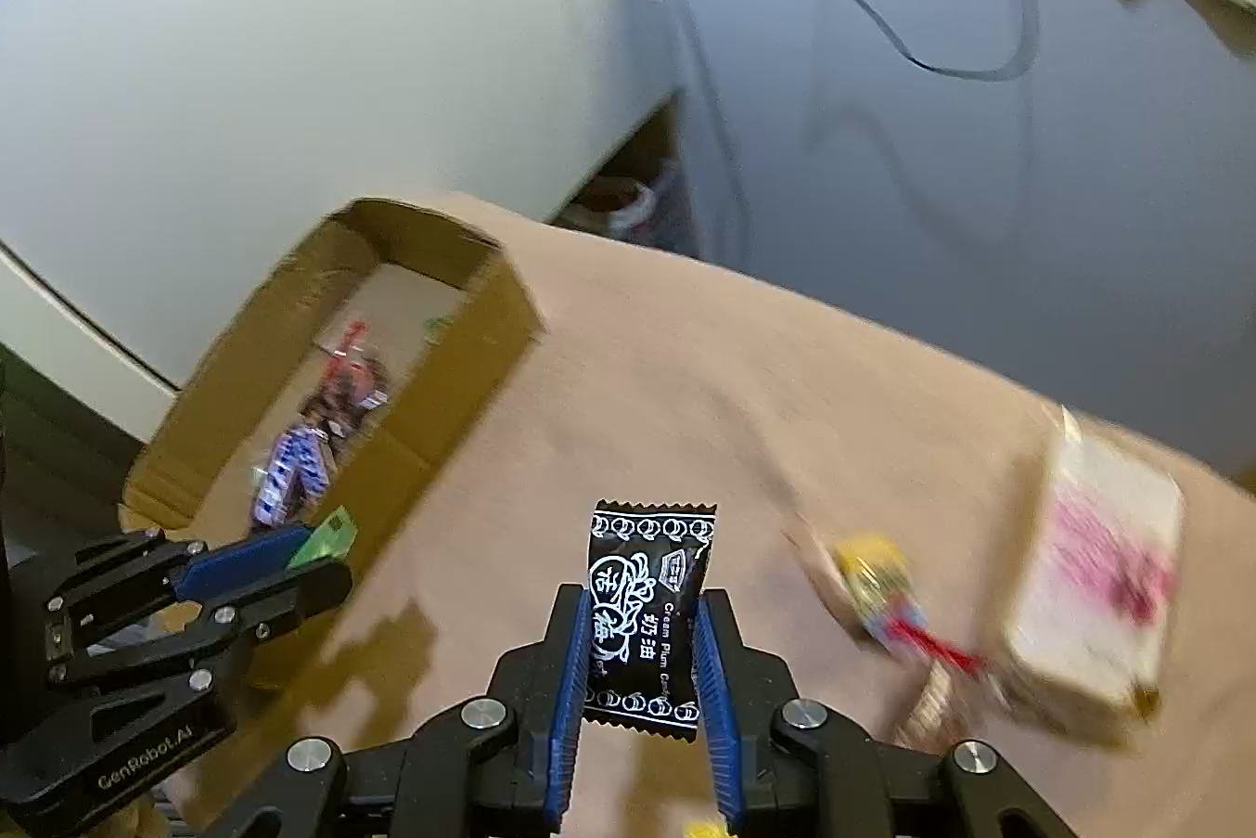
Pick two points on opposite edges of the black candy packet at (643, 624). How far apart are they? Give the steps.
Actual size ≈ 4.7 cm
Edges: (634, 730), (654, 504)
Size in the image = sqrt((654 - 634)^2 + (730 - 504)^2) = 227 px
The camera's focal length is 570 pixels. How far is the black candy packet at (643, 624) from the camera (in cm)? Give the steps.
Distance = focal length * actual size / size in the image = 570 * 4.7 / 227 = 11.8 cm
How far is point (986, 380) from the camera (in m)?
0.23
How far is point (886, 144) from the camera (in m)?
0.52
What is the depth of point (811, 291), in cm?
81.6
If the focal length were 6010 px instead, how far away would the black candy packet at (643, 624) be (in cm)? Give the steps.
Distance = focal length * actual size / size in the image = 6010 * 4.7 / 227 = 124.4 cm
